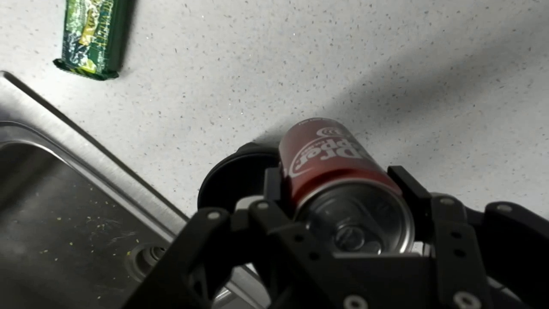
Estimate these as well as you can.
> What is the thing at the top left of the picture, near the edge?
It is a shiny green packet or wrapper, only partly in view.
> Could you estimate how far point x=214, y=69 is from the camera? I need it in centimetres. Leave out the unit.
29.6
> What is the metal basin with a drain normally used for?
It is a sink, normally used for washing things such as dishes and hands.
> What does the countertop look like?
It is a light grey or white surface with small dark speckles.
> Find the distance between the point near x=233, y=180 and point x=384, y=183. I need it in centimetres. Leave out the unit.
17.2
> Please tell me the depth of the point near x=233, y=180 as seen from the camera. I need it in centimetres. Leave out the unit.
27.9
